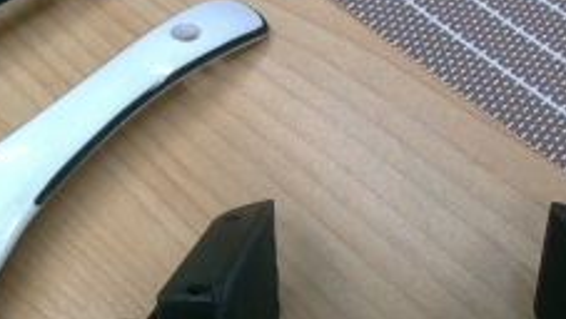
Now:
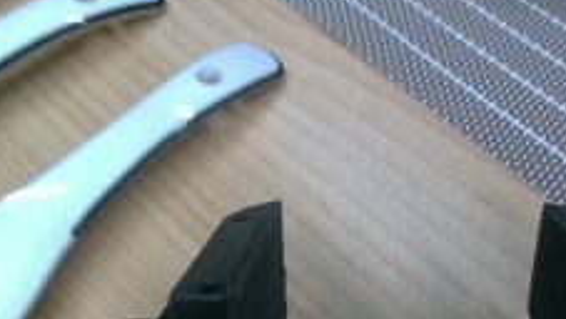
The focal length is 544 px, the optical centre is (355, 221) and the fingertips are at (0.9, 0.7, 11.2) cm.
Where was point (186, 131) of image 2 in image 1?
[161, 92]
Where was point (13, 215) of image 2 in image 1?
out of view
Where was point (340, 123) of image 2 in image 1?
[329, 83]
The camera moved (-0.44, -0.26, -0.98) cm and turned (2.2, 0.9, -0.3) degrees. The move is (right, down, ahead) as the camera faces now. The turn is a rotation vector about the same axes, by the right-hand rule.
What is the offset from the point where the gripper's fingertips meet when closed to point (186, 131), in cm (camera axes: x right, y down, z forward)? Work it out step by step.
Match in image 1: (161, 92)
Lens distortion: small
Corrected for the turn = (161, 92) rotated by (-2.2, -0.9, 0.3) degrees = (154, 112)
Parallax in x = 154 - 186 = -32 px
Pixels from centre = 154 - 355 = -201 px
Depth = (focal length * move right - pixels from centre * move ahead) / parallax = (544 * (-0.44) - (-201) * (-0.98)) / (-32) = (-239.36 - 196.98) / (-32) = -436.34 / (-32) = 13.6 cm
Right of the camera = (x - centre x) * depth / focal length = (186 - 355) * 13.6 / 544 = -4.2 cm
Down from the camera = (y - centre y) * depth / focal length = (131 - 221) * 13.6 / 544 = -2.2 cm
Offset = (right, down, depth) - fingertips = (-4.2, -2.2, 13.6) - (0.9, 0.7, 11.2) = (-5.1, -2.9, 2.4) cm
Would closing now pinch that exact spot? no
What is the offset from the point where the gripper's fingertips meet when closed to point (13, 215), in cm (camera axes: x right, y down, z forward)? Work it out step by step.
Match in image 1: out of view, so can't triangulate
Estimated depth ~ 11.5 cm
Right of the camera = (x - centre x) * depth / focal length = (13 - 355) * 11.5 / 544 = -7.2 cm
Down from the camera = (y - centre y) * depth / focal length = (215 - 221) * 11.5 / 544 = -0.1 cm
Offset = (right, down, depth) - fingertips = (-7.2, -0.1, 11.5) - (0.9, 0.7, 11.2) = (-8.1, -0.8, 0.3) cm
Would closing now pinch that exact spot? no
